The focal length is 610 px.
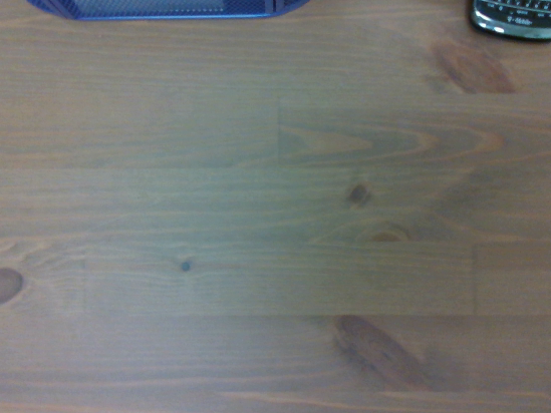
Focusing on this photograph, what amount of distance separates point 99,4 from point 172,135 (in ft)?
0.312

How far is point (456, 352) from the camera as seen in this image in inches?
15.09

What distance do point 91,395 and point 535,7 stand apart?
0.376m

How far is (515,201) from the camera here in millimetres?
395

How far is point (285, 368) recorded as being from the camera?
383 millimetres

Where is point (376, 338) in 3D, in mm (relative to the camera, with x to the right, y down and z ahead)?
(64, 83, 384)

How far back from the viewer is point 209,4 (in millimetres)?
394

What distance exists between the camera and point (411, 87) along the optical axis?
1.324 ft

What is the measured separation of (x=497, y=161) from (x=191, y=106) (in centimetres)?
20.3

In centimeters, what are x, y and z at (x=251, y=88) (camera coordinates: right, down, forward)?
(-1.6, -7.8, 40.3)

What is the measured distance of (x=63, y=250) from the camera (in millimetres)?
390

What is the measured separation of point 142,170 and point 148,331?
0.103 metres

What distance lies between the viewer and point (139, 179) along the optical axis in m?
0.395

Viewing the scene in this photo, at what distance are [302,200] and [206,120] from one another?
0.083m

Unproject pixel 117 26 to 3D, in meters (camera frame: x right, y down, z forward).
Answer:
(-0.106, -0.121, 0.408)

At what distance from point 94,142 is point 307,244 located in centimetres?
15.4

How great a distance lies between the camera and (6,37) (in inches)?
15.91

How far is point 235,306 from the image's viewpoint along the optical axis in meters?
0.387
